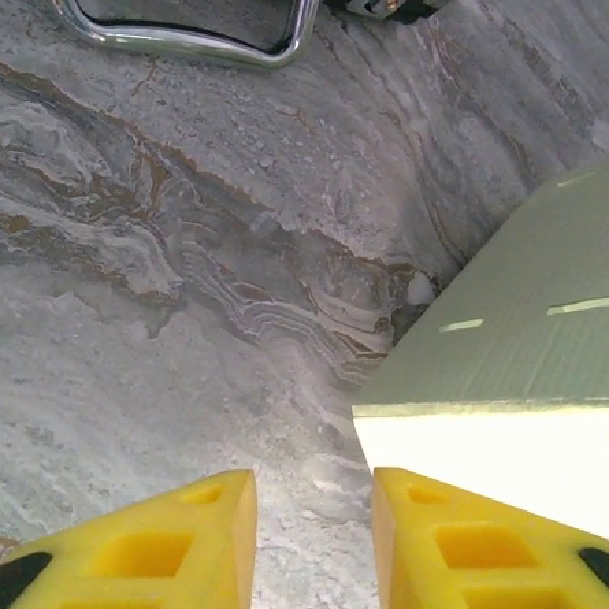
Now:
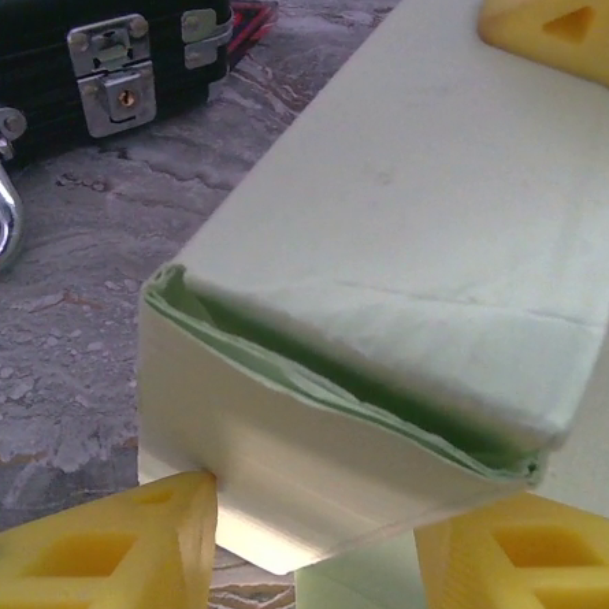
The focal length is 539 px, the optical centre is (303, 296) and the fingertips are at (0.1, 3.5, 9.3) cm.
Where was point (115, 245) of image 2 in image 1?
[329, 95]
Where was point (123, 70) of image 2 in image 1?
out of view
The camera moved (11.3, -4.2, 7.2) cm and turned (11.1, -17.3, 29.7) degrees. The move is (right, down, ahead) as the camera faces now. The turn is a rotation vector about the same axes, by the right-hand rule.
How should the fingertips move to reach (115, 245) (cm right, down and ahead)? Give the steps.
Match in image 1: (329, 95)
Lens distortion: small
Corrected for the turn = (329, 95) rotated by (-11.1, 17.3, -29.7) degrees = (409, 171)
Shift in x = 409 - 115 = 294 px
Pixels from centre = 409 - 303 = 106 px
Depth = (focal length · move right - pixels from centre · move ahead) / shift = (539 · 11.3 - 106 · 7.2) / 294 = (6090.7 - 763.2) / 294 = 5327.5 / 294 = 18.1 cm
Right of the camera = (x - centre x) · depth / focal length = (115 - 303) · 18.1 / 539 = -6.3 cm
Down from the camera = (y - centre y) · depth / focal length = (245 - 296) · 18.1 / 539 = -1.7 cm
Offset = (right, down, depth) - fingertips = (-6.3, -1.7, 18.1) - (0.1, 3.5, 9.3) = (-6.4, -5.2, 8.8) cm
Between the fingers? no
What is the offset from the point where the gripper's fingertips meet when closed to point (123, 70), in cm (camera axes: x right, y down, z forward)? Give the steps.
Match in image 1: out of view, so can't triangulate
Depth by eye ≈ 18.0 cm
Right of the camera = (x - centre x) · depth / focal length = (123 - 303) · 18.0 / 539 = -6.0 cm
Down from the camera = (y - centre y) · depth / focal length = (70 - 296) · 18.0 / 539 = -7.5 cm
Offset = (right, down, depth) - fingertips = (-6.0, -7.5, 18.0) - (0.1, 3.5, 9.3) = (-6.1, -11.0, 8.7) cm
Between the fingers? no
